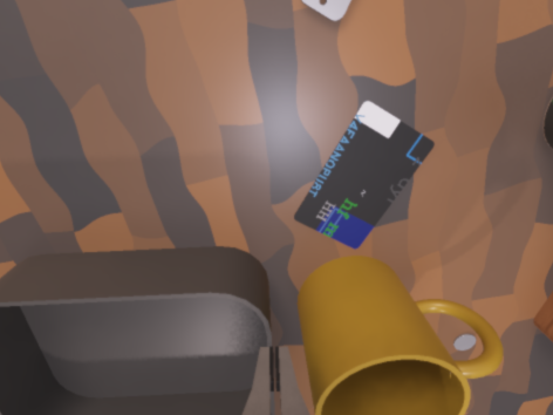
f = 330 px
Query: What's the additional depth of the coin at <464, 341> compared with the point at <400, 301>? Measure in cm. Round it. Return JSON.
Result: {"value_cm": 8}
Query: What's the additional depth of the bin at <118, 347> compared with the mug at <379, 328>? Measure in cm. Round it. Return JSON.
Result: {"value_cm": 9}
Query: What's the additional depth of the point at <379, 225> compared with the point at <97, 8>? Measure in cm. Round it. Return JSON.
Result: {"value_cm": 6}
Query: What's the additional depth of the point at <104, 327> compared with the card at <363, 176>? Measure in cm. Round it. Return JSON.
Result: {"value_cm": 3}
Query: From where this photo was taken, how far away is the point at <26, 177>? Measure in cm. Round it. Return JSON.
Result: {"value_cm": 20}
